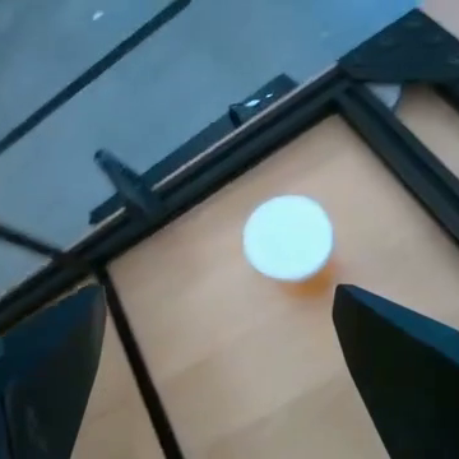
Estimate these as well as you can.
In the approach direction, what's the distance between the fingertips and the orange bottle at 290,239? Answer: Approximately 3.9 in
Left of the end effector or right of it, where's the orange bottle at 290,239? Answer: Right
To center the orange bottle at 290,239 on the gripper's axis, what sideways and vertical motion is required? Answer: 1.6 in to the right, 0.9 in down
